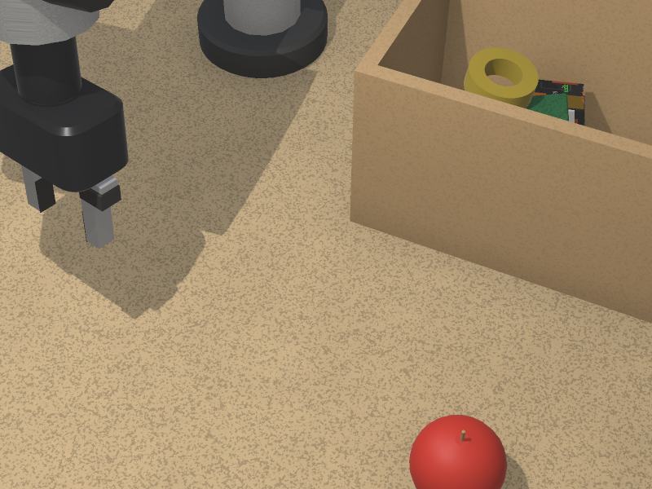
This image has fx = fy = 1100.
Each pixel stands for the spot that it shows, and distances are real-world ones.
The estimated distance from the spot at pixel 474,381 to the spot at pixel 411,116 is 212 millimetres.
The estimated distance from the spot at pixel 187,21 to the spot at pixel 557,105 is 443 millimetres.
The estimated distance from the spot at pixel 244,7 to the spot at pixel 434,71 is 199 millimetres.
